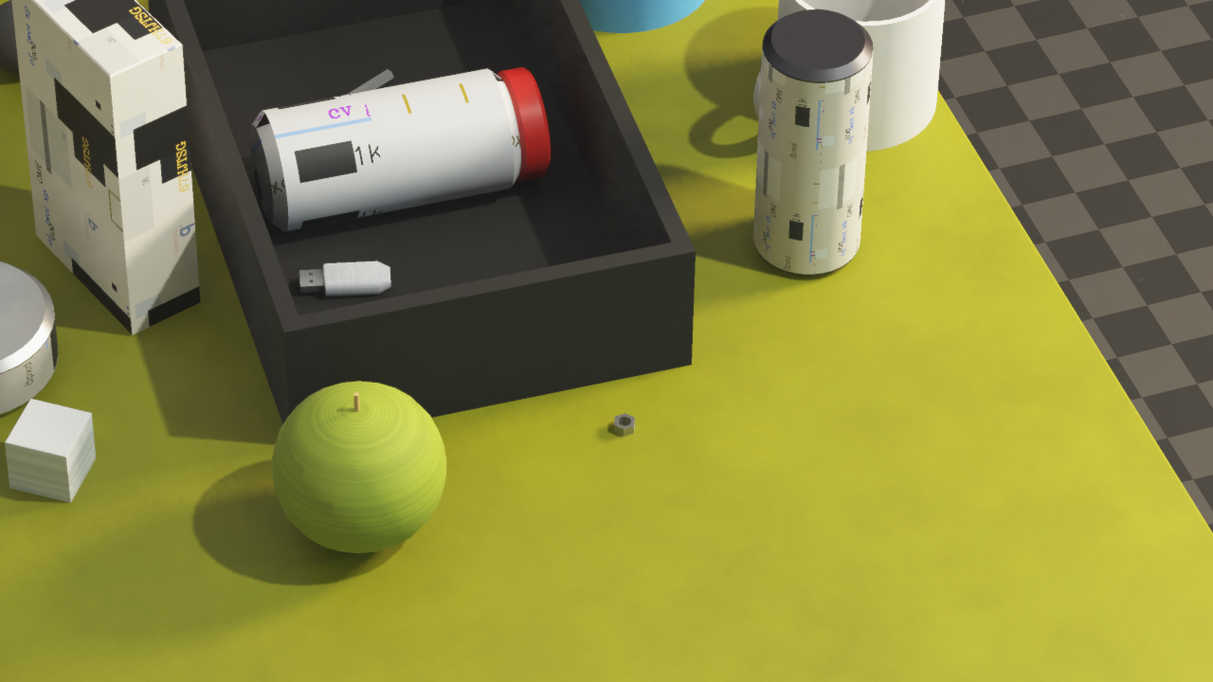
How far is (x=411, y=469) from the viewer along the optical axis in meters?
2.032

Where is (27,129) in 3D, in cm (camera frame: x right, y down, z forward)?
(-28.2, -10.3, 217.5)

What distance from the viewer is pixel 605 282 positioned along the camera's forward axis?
6.927 feet

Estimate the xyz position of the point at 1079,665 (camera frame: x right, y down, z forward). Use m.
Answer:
(0.215, 0.147, 2.029)

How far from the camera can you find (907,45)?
7.349 ft

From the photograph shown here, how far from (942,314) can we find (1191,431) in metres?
1.046

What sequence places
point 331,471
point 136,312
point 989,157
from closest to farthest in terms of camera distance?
1. point 331,471
2. point 136,312
3. point 989,157

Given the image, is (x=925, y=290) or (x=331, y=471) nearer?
(x=331, y=471)

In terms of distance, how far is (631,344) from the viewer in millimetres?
2145

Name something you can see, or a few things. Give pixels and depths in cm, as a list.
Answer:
- can [812,141]: 214.6 cm
- box [110,152]: 210.0 cm

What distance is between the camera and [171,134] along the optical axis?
2110 mm

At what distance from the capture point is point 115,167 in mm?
2103

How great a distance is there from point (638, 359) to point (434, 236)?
13.9cm

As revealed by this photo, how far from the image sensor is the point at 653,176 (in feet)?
7.063

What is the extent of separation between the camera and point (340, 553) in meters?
2.074

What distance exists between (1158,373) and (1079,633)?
122.5cm

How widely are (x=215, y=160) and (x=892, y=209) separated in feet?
1.123

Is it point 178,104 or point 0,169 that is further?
point 0,169
